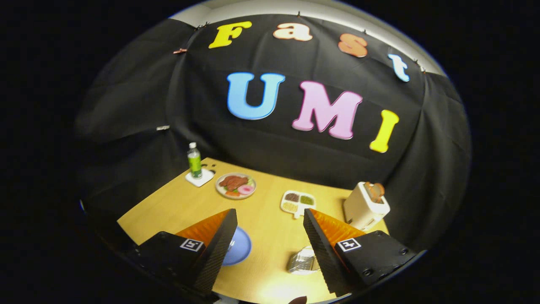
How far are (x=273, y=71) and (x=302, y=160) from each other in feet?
2.028

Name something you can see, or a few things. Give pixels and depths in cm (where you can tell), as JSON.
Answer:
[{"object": "blue plate", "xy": [238, 247], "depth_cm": 34.4}, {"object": "wooden table", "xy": [270, 211], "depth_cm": 55.4}, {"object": "white toaster", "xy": [365, 205], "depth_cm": 41.2}, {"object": "white divided dish", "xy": [297, 202], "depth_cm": 60.1}, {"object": "green bottle", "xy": [194, 161], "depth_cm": 62.0}, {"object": "wire cutlery holder", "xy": [303, 261]}]

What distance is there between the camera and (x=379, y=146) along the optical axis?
0.684 metres

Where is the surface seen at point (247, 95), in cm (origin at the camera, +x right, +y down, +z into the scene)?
(-15.2, -40.6, 69.9)

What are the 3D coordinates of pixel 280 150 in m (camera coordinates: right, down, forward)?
(0.041, -0.049, 0.814)

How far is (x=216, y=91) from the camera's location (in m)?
0.715

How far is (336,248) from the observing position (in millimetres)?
66

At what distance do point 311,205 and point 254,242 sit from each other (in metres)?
0.330

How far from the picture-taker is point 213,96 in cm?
73.3

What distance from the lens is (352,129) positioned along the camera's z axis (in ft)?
2.233

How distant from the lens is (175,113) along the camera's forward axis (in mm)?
797

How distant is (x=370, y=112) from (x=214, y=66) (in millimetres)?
1008

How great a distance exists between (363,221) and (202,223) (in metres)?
0.538

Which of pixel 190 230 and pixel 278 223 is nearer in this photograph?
pixel 190 230

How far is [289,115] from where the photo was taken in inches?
28.15

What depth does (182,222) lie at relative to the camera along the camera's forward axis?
390mm

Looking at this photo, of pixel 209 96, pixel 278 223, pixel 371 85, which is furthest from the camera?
pixel 209 96

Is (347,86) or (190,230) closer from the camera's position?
(190,230)
